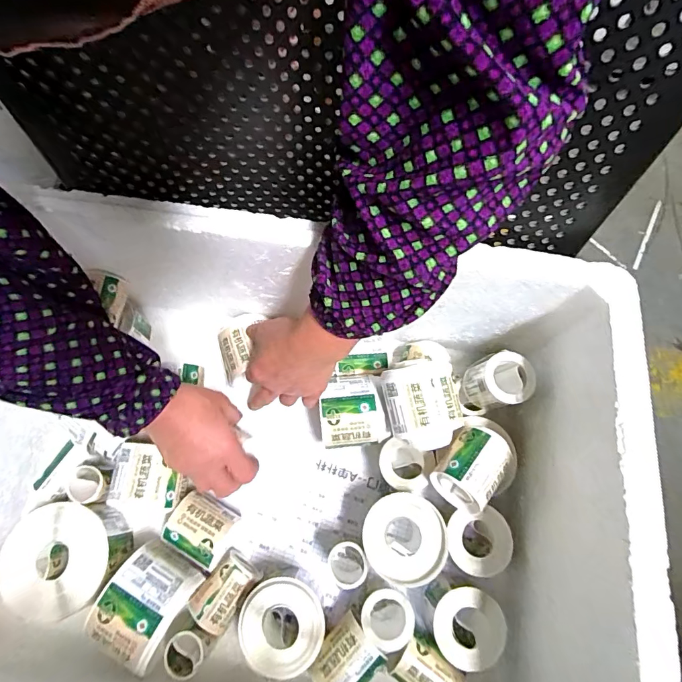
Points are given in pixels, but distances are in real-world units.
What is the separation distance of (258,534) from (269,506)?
30 mm

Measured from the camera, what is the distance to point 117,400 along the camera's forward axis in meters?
0.33

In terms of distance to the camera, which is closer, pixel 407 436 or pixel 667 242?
pixel 407 436

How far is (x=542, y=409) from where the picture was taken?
411 mm

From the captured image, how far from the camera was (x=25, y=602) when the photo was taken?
1.285 ft

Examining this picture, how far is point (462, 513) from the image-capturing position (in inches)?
16.25

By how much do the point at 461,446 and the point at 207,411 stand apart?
234 millimetres

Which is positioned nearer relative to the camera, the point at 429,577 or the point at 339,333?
the point at 339,333

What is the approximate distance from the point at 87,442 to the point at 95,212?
0.23 m

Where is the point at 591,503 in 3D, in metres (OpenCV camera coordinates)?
(0.180, 0.116, 0.319)

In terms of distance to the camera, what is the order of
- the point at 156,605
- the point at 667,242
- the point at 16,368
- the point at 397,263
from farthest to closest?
the point at 667,242 > the point at 156,605 > the point at 16,368 > the point at 397,263

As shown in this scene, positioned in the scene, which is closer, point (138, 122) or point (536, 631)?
point (138, 122)

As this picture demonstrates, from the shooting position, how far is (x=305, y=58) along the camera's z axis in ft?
0.93

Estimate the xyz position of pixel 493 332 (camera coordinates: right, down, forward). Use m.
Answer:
(0.156, -0.009, 0.445)

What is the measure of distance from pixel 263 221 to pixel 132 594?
334 mm

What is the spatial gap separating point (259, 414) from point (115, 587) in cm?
20.3

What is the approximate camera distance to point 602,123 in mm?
257

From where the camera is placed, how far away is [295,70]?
0.29 m

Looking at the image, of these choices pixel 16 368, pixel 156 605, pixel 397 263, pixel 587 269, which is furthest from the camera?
pixel 156 605

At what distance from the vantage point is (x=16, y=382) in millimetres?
299

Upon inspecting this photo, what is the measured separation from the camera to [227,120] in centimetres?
32.2

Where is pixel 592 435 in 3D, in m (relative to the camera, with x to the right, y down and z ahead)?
(0.188, 0.071, 0.330)

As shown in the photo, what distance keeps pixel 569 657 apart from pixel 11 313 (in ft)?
1.50
